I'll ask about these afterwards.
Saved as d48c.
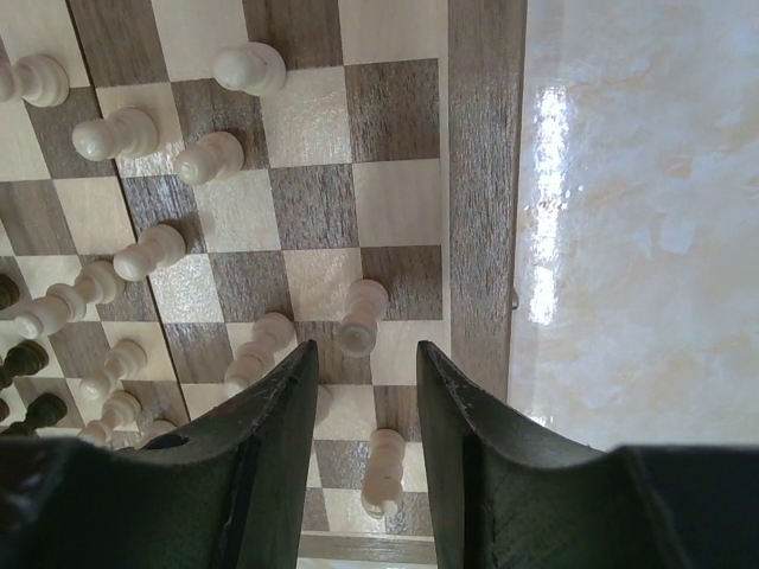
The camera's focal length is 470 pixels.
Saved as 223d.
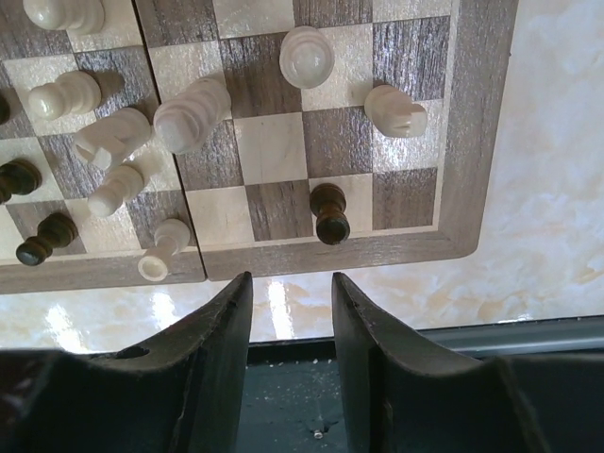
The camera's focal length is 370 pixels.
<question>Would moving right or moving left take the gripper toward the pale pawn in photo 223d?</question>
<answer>left</answer>
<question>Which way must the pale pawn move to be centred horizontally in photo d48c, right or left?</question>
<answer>right</answer>
